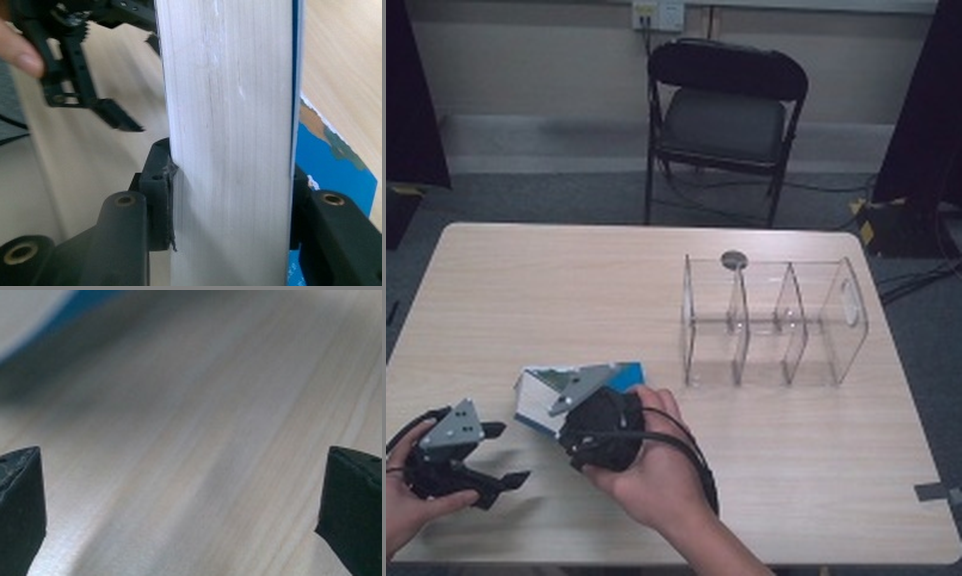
Tell me if the spot at [58, 371] is nearer to the camera than 0.1 metres. Return a boolean.
False
Straight-line distance, the spot at [94, 525] to the spot at [58, 371], in metres? Tell me briefly.
Around 0.075 metres, point to point.
Checking: how far is the spot at [108, 441] from my camera right now, in metres? Tell me briefly.
I'd say 0.155 metres.
Please report the distance between the lens and the spot at [94, 525]. (Unit: metres) Tell me briefly.
0.137 metres.
The spot at [359, 422] is how far from the camera, in metres? Tell me briefly.
0.174 metres.
